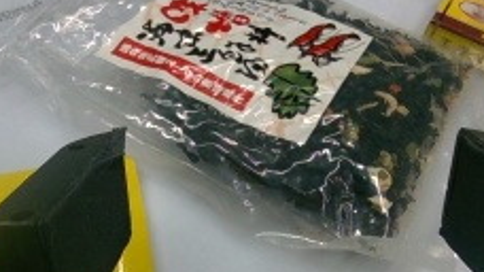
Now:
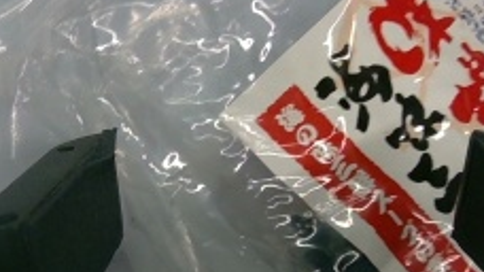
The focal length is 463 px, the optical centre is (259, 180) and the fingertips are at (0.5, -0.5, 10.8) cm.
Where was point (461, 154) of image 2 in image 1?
[213, 43]
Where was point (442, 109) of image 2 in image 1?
[201, 30]
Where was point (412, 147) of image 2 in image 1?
[188, 46]
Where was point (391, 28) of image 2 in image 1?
[172, 11]
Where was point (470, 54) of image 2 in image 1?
[217, 12]
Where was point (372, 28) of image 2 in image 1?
[162, 12]
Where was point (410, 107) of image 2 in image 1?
[184, 33]
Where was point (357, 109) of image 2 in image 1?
[158, 39]
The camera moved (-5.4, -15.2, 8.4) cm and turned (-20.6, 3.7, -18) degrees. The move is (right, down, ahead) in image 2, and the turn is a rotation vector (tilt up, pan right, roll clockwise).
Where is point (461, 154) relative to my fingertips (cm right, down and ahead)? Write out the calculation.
In image 1: (213, 43)
Lens distortion: small
With the camera's turn undone = (213, 43) rotated by (20.6, -3.7, 18) degrees = (254, -184)
Parallax in y = -184 - 154 = -338 px
Pixels from centre = -184 - 180 = -364 px
Depth = (focal length * move down - pixels from centre * move ahead) / parallax = (463 * (-15.2) - (-364) * 8.4) / (-338) = (-7037.6 - (-3057.6)) / (-338) = -3980 / (-338) = 11.8 cm
Right of the camera = (x - centre x) * depth / focal length = (461 - 259) * 11.8 / 463 = 5.1 cm
Down from the camera = (y - centre y) * depth / focal length = (154 - 180) * 11.8 / 463 = -0.7 cm
From the fingertips = (right, down, depth) - fingertips = (5.1, -0.7, 11.8) - (0.5, -0.5, 10.8) = (4.6, -0.2, 1.0) cm
Between the fingers? maybe
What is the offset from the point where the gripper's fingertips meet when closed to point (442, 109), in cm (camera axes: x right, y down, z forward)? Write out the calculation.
In image 1: (201, 30)
Lens distortion: small
With the camera's turn undone = (201, 30) rotated by (20.6, -3.7, 18) degrees = (245, -208)
Parallax in y = -208 - 109 = -317 px
Pixels from centre = -208 - 180 = -388 px
Depth = (focal length * move down - pixels from centre * move ahead) / parallax = (463 * (-15.2) - (-388) * 8.4) / (-317) = (-7037.6 - (-3259.2)) / (-317) = -3778.4 / (-317) = 11.9 cm
Right of the camera = (x - centre x) * depth / focal length = (442 - 259) * 11.9 / 463 = 4.7 cm
Down from the camera = (y - centre y) * depth / focal length = (109 - 180) * 11.9 / 463 = -1.8 cm
From the fingertips = (right, down, depth) - fingertips = (4.7, -1.8, 11.9) - (0.5, -0.5, 10.8) = (4.2, -1.3, 1.1) cm
Between the fingers? maybe
